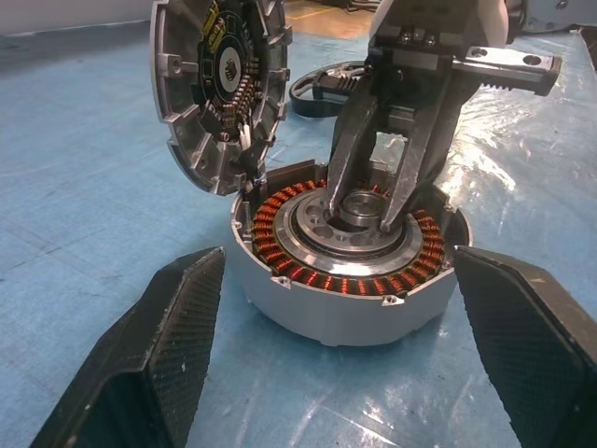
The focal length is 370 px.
> I want to know how far the motor housing at (345,265) is from the camera. [cm] Answer in JSON.
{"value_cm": 13.4}
> Which one's nearer, point (217,233) or point (179,332)? Answer in JSON.
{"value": "point (179,332)"}
> the depth at point (172,272), in cm? Answer in JSON.
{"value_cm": 8.1}
> Which would the camera see as farther away: point (381,331) or point (313,120)? Answer in JSON.
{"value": "point (313,120)"}
> Camera-to-point (412,211) range, in cm? Answer in JSON.
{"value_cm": 16.9}
